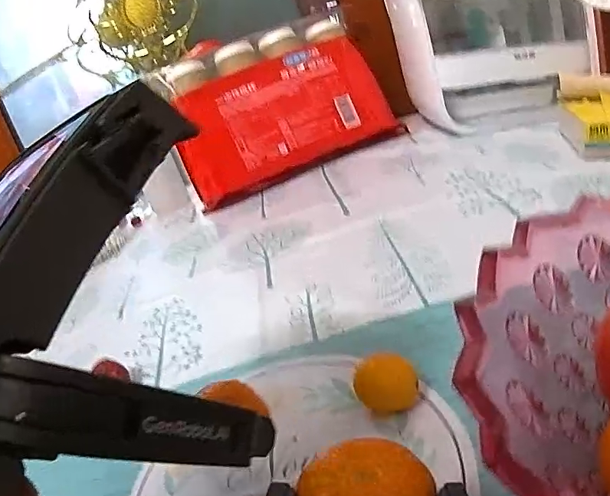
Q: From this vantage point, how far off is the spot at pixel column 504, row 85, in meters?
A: roughly 0.548 meters
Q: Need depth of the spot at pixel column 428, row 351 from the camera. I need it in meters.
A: roughly 0.270 meters
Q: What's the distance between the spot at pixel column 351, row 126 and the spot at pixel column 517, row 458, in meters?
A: roughly 0.538 meters
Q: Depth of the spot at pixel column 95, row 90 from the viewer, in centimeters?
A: roughly 73.2 centimeters
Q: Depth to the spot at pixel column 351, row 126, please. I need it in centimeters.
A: roughly 61.1 centimeters
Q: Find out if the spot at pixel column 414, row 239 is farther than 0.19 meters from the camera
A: yes
